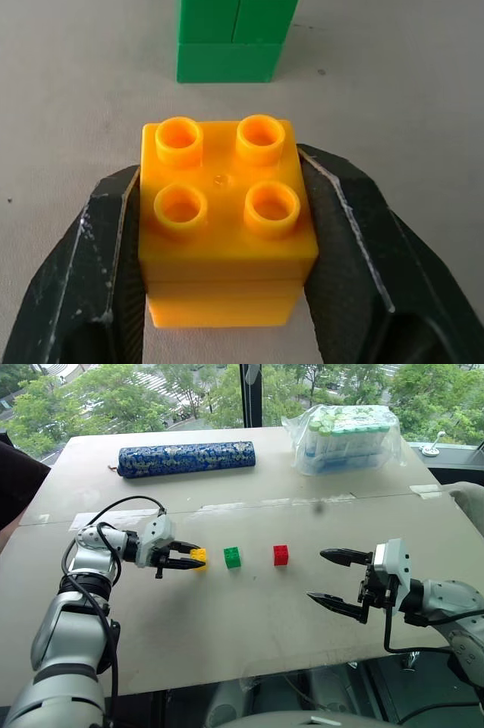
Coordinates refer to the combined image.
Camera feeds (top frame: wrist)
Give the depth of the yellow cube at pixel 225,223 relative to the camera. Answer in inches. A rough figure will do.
approx. 3 inches
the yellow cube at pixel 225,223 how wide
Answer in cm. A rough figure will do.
approx. 3 centimeters
